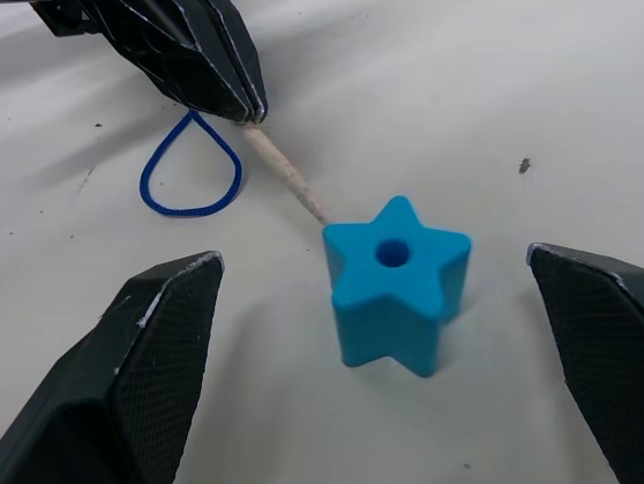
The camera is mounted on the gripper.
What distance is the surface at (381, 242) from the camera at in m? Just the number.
0.095
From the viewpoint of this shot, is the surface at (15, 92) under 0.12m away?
Nope.
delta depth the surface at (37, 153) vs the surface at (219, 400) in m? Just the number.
0.075
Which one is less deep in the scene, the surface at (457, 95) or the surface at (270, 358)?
surface at (270, 358)
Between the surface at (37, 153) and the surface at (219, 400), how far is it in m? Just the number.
0.136
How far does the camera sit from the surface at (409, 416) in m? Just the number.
0.097
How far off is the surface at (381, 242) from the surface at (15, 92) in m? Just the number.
0.206
